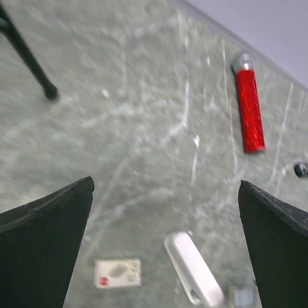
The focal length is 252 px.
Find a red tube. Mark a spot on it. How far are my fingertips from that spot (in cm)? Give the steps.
Where the fingertips would meet: pixel (164, 185), depth ≈ 14.9 cm
Red tube: pixel (251, 109), depth ≈ 51.6 cm
Forward = object depth - fingertip depth = 51.6 - 14.9 = 36.7 cm
Right of the fingertips ≈ 16.3 cm
Down from the fingertips ≈ -11.3 cm
Straight-line distance = √(forward² + right² + down²) = √(36.7² + 16.3² + (-11.3)²) = 41.7 cm
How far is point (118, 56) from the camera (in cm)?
43.1
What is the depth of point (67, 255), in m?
0.116
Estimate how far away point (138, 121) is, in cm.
41.3
